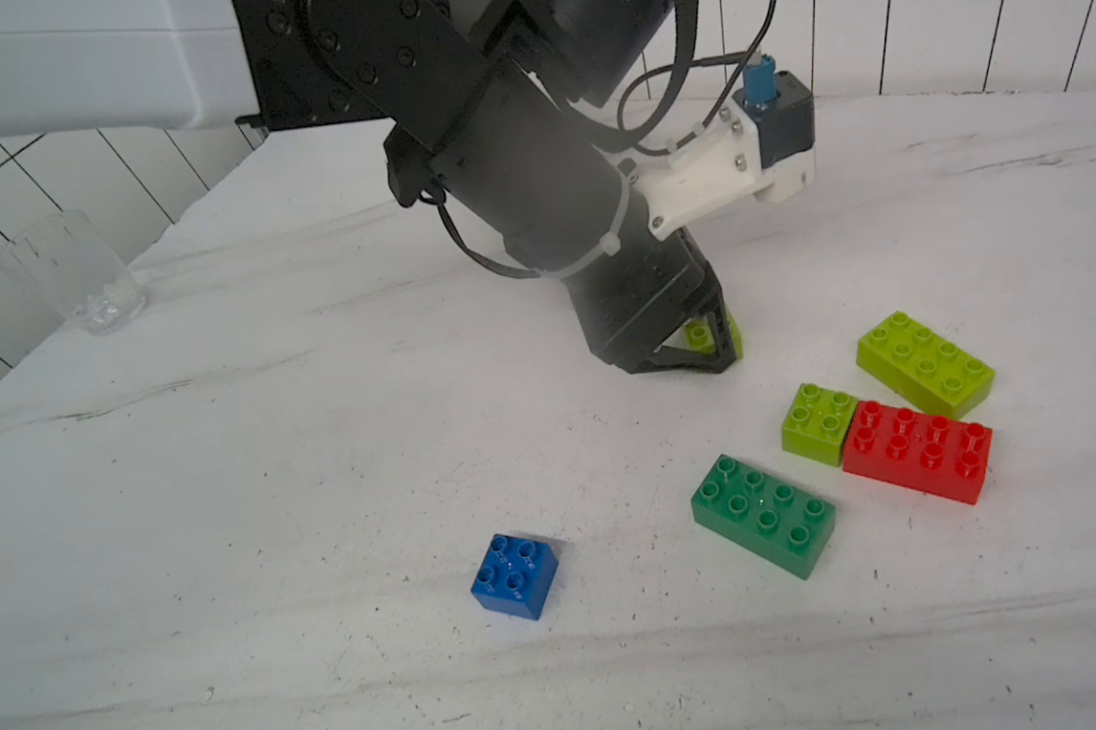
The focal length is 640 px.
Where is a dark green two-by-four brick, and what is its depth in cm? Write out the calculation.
Location: (766, 514)
Endpoints: (702, 483), (824, 544)
Apparent span = √((824 − 702)² + (544 − 483)²) = 136 px
True span ≈ 6.5 cm
Distance = focal length × true span ÷ apparent span = 640 × 6.5 ÷ 136 = 30.6 cm
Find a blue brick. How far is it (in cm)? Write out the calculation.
Location: (517, 570)
Endpoints: (482, 564), (550, 587)
Apparent span = √((550 − 482)² + (587 − 564)²) = 72 px
True span ≈ 3.5 cm
Distance = focal length × true span ÷ apparent span = 640 × 3.5 ÷ 72 = 31.1 cm
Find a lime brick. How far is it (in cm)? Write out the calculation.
Location: (912, 359)
Endpoints: (867, 333), (978, 403)
Apparent span = √((978 − 867)² + (403 − 333)²) = 131 px
True span ≈ 6.7 cm
Distance = focal length × true span ÷ apparent span = 640 × 6.7 ÷ 131 = 32.7 cm
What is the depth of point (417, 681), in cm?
31.6
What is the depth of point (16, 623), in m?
0.387
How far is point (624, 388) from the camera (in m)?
0.407
